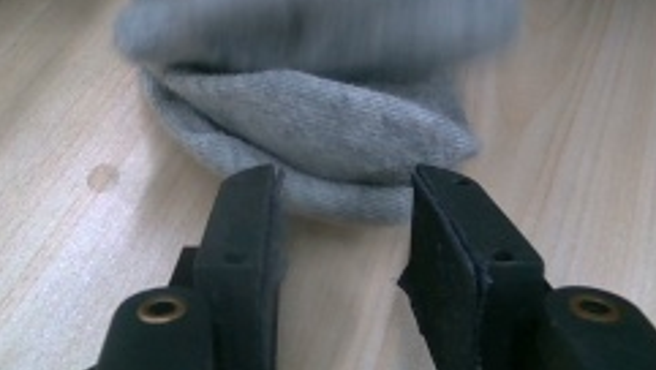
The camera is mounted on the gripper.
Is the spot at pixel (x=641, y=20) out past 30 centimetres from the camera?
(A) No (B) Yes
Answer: A
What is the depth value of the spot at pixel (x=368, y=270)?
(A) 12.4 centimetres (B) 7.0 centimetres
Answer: A
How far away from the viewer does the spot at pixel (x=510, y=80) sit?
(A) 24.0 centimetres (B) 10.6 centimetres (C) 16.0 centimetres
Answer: C
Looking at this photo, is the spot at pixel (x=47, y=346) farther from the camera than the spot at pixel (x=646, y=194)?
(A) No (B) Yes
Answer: A
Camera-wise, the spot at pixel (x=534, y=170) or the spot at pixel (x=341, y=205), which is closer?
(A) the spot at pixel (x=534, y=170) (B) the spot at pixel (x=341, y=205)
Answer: B
